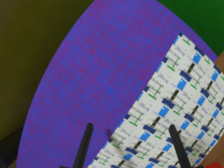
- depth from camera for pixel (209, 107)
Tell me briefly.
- Estimated at 166 mm.
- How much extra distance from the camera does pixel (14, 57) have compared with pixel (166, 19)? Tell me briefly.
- About 41 mm.
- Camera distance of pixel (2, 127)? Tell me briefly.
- Depth: 249 mm.
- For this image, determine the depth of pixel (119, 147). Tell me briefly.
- Maybe 187 mm.
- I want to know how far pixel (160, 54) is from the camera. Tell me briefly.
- Depth: 164 mm.
